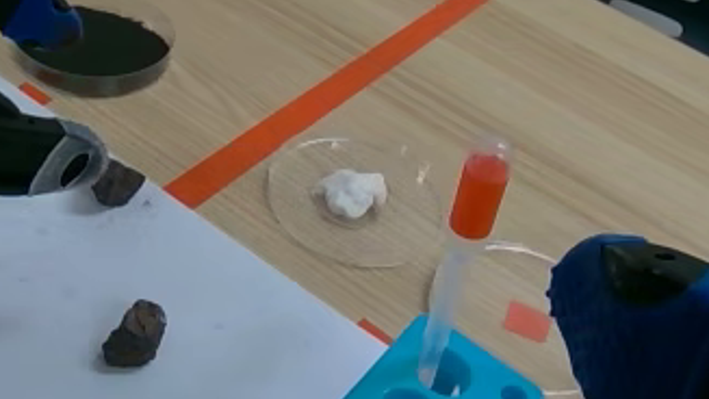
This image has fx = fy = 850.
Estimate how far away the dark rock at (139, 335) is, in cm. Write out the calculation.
Physical span ≈ 2.8 cm
Edges: (115, 367), (160, 309)
Apparent span = √((160 - 115)² + (367 - 309)²) = 73 px
Depth = focal length × physical span / apparent span = 850 × 2.8 / 73 = 32.6 cm
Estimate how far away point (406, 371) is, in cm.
27.0
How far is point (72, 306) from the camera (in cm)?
35.1
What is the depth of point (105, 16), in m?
0.489
